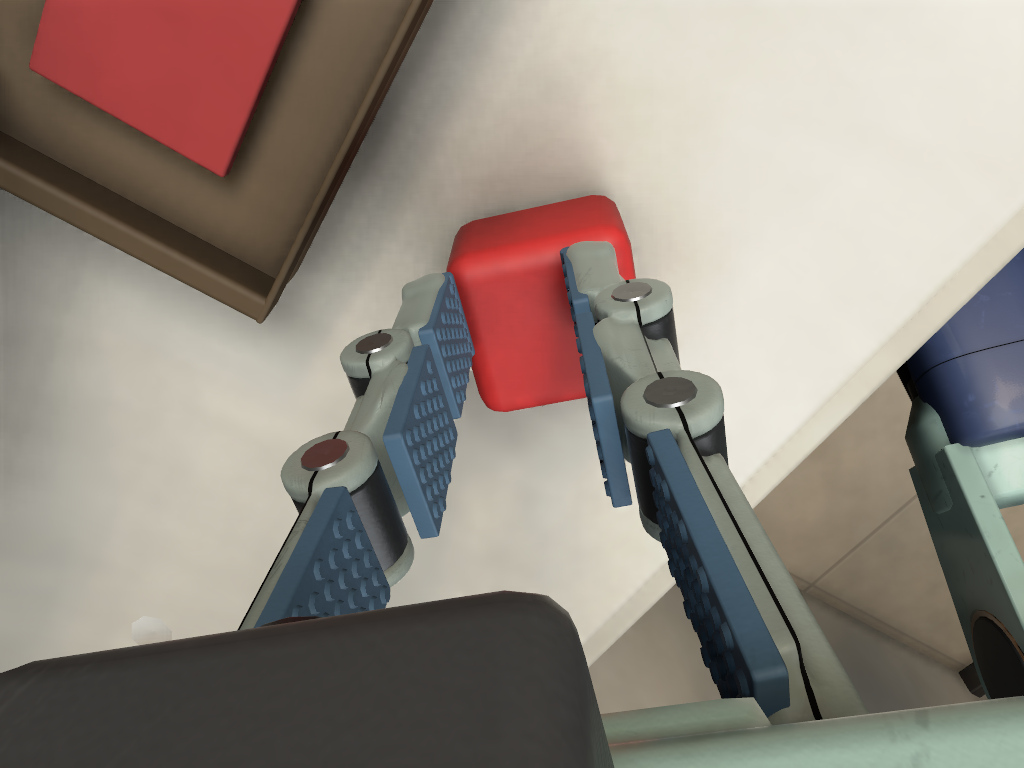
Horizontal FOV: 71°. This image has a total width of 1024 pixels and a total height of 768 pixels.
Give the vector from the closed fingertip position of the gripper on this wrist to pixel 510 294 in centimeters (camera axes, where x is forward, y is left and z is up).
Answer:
(1.8, 0.1, 1.3)

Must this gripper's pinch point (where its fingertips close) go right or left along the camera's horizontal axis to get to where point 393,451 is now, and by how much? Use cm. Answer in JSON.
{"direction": "left", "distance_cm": 2.1}

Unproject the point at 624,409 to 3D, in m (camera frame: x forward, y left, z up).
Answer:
(0.113, -0.018, -0.004)

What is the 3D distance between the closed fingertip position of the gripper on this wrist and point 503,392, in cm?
3.6

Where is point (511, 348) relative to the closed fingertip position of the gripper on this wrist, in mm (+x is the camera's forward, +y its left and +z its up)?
(26, 1, -1)

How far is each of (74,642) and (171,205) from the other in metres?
0.227

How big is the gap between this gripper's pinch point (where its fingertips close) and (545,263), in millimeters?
25

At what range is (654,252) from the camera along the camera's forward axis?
0.737 feet

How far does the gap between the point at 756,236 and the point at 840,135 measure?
35 millimetres

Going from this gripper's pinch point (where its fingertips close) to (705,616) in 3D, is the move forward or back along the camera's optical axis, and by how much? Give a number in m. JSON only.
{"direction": "back", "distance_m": 0.081}

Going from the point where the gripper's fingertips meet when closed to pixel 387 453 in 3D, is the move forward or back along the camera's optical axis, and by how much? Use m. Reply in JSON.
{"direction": "back", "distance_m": 0.037}

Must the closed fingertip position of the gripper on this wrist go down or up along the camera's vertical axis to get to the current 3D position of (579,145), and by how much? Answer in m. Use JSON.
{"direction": "up", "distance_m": 0.058}

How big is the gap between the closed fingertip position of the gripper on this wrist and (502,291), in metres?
0.022

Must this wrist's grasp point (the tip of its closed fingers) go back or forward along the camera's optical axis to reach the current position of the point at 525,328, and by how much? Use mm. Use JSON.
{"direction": "forward", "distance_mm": 23}

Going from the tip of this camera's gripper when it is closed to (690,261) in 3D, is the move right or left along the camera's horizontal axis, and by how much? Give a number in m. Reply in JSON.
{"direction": "right", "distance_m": 0.055}

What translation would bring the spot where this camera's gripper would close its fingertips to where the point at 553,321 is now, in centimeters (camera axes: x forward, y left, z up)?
(2.1, -1.0, 0.6)

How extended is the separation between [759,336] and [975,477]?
0.972 ft

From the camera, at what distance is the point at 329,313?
0.779 feet

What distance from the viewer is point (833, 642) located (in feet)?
4.213

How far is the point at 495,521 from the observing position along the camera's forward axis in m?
0.281
